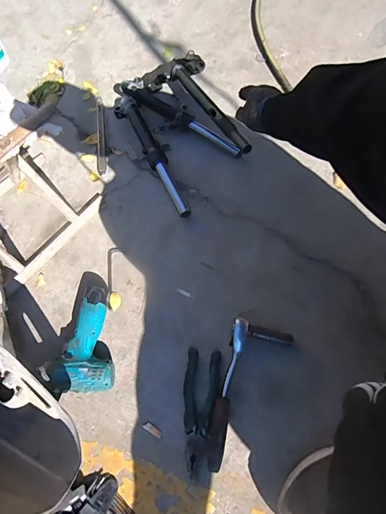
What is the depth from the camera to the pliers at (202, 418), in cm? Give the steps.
Edge pixels: (195, 348), (191, 478)
Physical size across the line of sight ≈ 21.0 cm
Apparent size = √((195 - 191)² + (478 - 348)²) = 130 px
Focal length ≈ 350 px
Depth = focal length · physical size / apparent size = 350 · 21.0 / 130 = 56.5 cm
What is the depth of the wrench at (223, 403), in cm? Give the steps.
Edge pixels: (266, 327), (215, 473)
Physical size across the line of sight ≈ 24.5 cm
Apparent size = √((266 - 215)² + (473 - 327)²) = 155 px
Depth = focal length · physical size / apparent size = 350 · 24.5 / 155 = 55.3 cm
